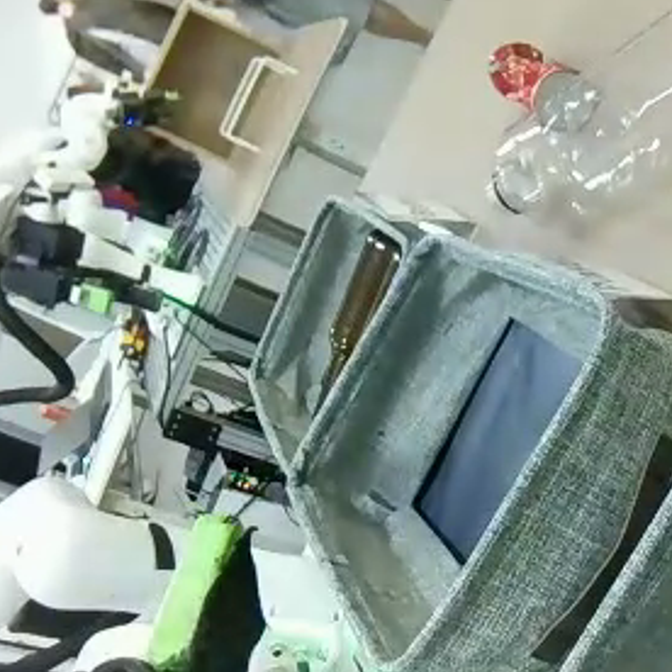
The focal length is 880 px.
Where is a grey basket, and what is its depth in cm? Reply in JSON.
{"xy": [456, 626], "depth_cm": 40.0}
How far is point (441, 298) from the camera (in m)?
0.668
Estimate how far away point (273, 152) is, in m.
2.173
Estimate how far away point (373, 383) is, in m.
0.668
